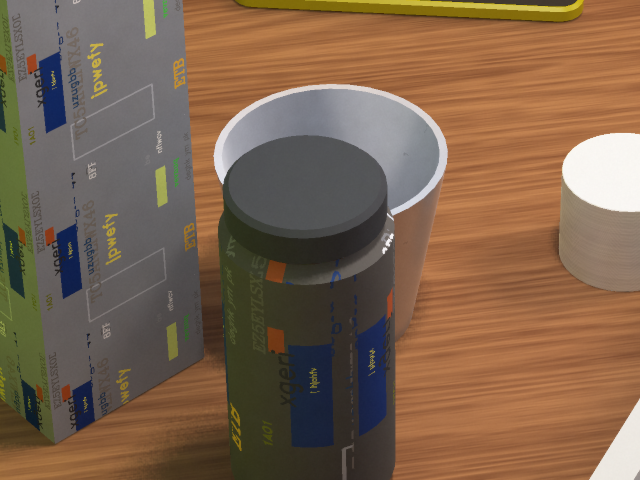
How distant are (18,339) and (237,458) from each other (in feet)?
0.304

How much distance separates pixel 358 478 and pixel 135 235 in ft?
0.391

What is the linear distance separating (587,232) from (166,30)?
0.682 ft

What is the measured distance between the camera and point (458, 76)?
122.9 cm

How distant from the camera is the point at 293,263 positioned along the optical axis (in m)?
0.944

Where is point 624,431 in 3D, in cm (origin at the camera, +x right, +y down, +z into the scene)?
(10.1, 6.4, 94.6)

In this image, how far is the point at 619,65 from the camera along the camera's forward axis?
4.043 ft

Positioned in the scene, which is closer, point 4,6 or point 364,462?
point 4,6

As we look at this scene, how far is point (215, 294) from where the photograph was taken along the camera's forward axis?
1.120 m

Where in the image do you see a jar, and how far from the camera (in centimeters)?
[308,312], 95.4 centimeters

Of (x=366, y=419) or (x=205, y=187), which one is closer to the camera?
(x=366, y=419)

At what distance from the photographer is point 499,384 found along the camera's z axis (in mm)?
1076

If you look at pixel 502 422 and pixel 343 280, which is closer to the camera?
pixel 343 280

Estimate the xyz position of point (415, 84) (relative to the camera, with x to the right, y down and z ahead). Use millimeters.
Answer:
(41, -67, 1225)

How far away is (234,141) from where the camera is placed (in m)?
1.078

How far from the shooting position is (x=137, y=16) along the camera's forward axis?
974mm

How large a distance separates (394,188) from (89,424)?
151mm

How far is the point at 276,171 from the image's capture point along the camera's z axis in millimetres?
961
